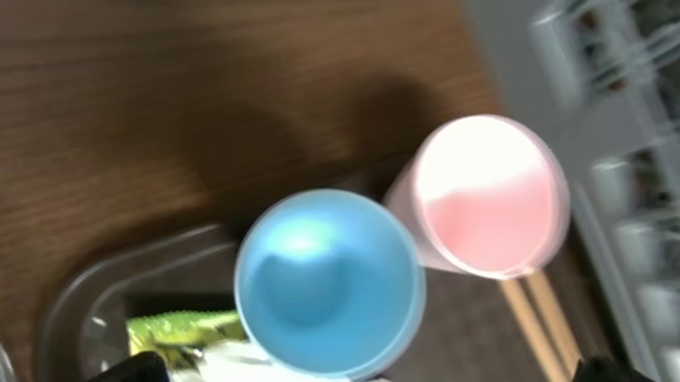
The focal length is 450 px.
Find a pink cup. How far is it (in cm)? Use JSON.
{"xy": [477, 194], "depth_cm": 25.5}
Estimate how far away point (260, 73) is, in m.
0.27
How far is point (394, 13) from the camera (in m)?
0.31
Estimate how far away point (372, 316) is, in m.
0.19
